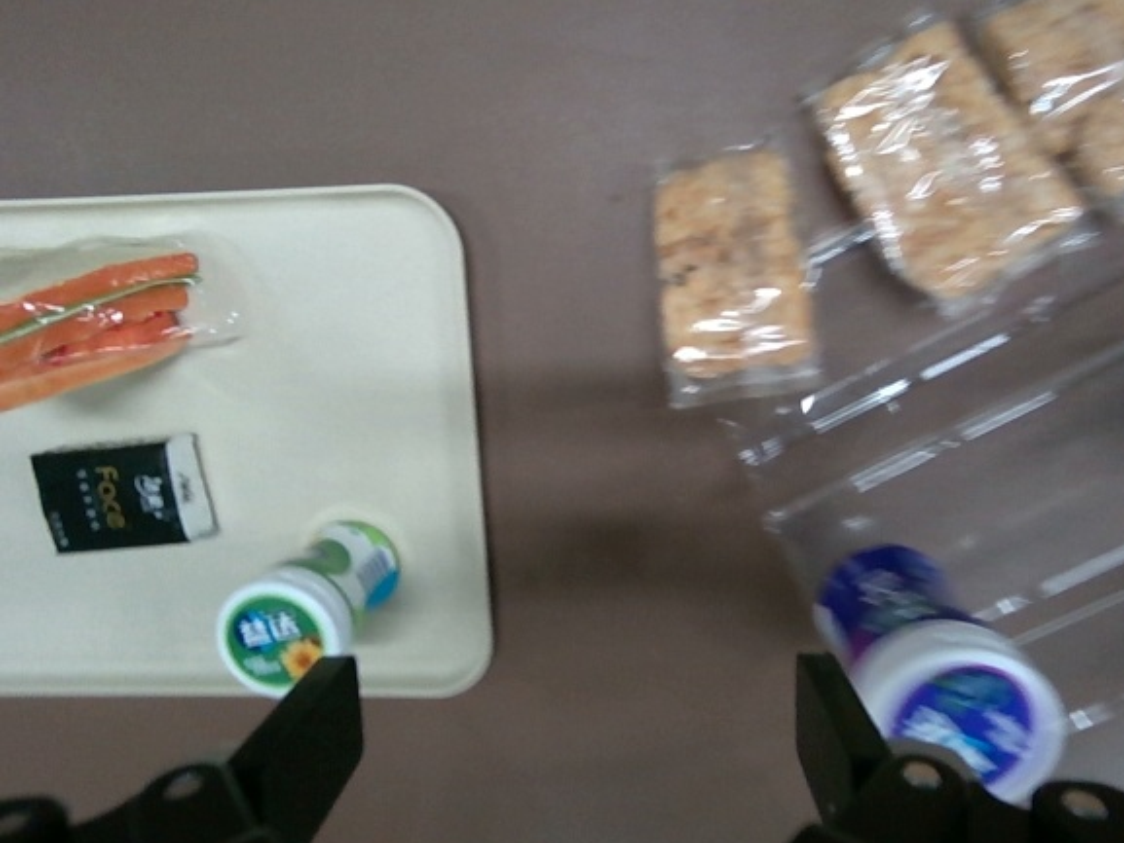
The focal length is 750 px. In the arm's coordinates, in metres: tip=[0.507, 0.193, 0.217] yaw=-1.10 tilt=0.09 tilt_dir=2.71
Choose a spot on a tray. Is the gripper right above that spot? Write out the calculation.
Tray: pixel (332, 413)
Going straight down, the gripper lands at: (648, 425)
Gap right in the image ~ -0.163 m
Gap up in the image ~ 0.008 m
Image right, in the arm's axes = (cos(yaw), sin(yaw)) = (cos(-1.10), sin(-1.10)) = (0.454, -0.891)
Image up, in the arm's axes = (-sin(yaw), cos(yaw)) = (0.891, 0.454)
Move = gap right * image right + gap up * image up = -0.163 * (0.454, -0.891) + 0.008 * (0.891, 0.454) = (-0.067, 0.149) m
Goal = tip + move = (0.507, 0.193) + (-0.067, 0.149) = (0.440, 0.342) m
Distance to move = sqrt((-0.067)**2 + 0.149**2) = 0.163 m
Lined up (within 0.02 m)? 0.163 >= 0.02, so no
